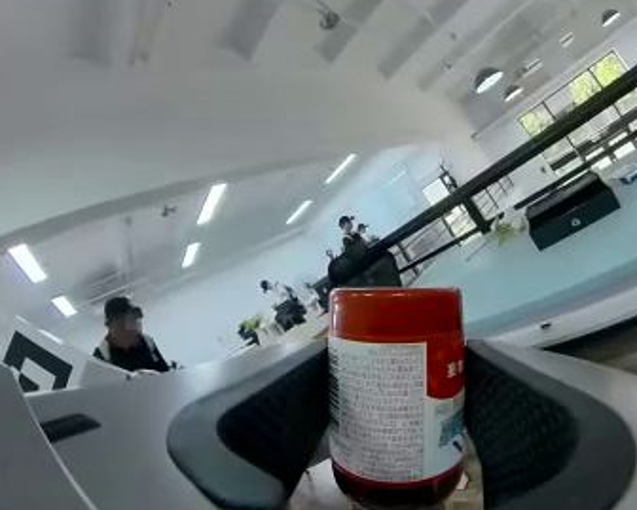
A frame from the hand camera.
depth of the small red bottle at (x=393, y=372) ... 88 millimeters
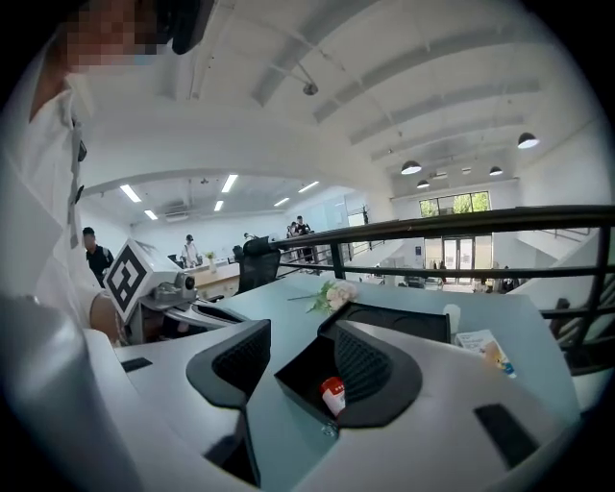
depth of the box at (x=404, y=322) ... 241 millimeters
